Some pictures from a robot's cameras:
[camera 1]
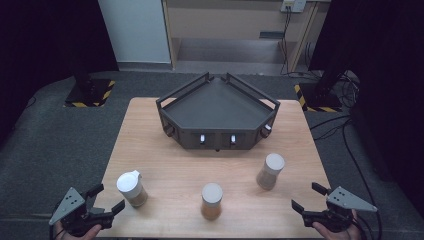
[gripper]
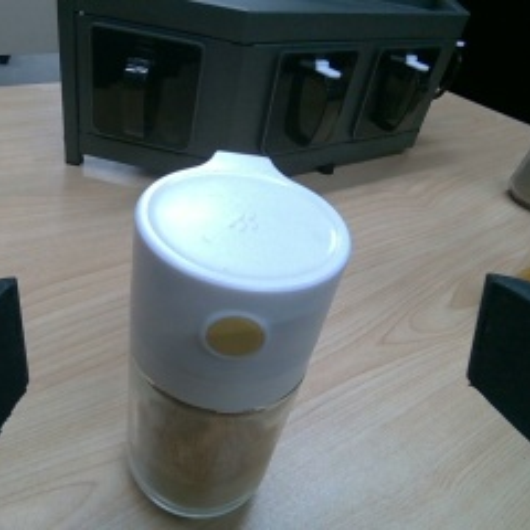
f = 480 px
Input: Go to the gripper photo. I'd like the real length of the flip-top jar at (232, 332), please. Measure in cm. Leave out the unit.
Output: 17
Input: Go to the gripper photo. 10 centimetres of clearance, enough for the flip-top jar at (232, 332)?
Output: yep
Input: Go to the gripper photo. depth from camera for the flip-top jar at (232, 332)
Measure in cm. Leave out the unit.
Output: 16
